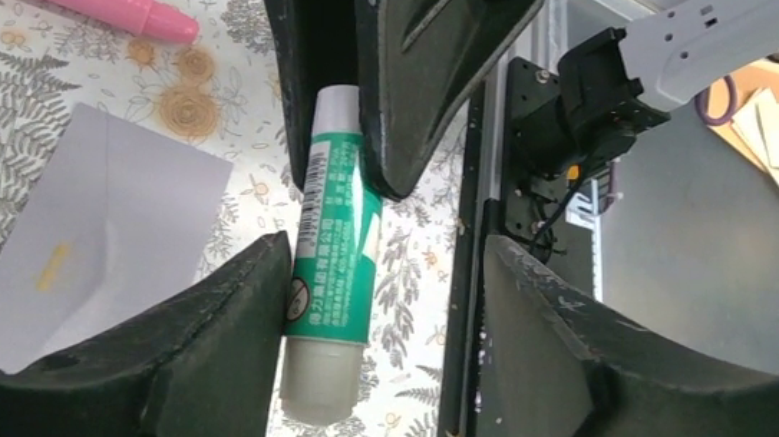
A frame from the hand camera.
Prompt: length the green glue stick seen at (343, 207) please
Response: 7.8cm.

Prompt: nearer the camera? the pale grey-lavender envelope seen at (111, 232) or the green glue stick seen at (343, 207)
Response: The green glue stick.

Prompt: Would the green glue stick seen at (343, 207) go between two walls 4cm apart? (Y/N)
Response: Y.

